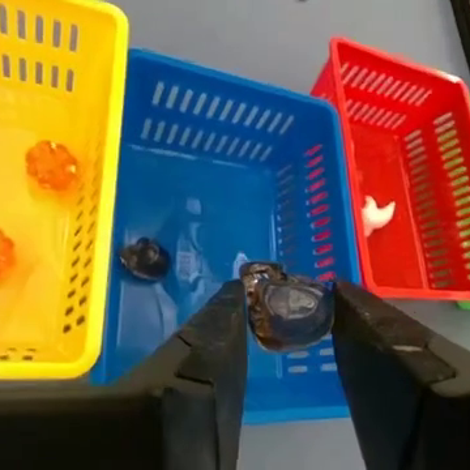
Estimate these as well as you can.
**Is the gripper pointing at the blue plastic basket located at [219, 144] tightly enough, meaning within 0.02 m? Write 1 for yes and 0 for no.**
0

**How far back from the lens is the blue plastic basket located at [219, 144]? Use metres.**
0.239 m

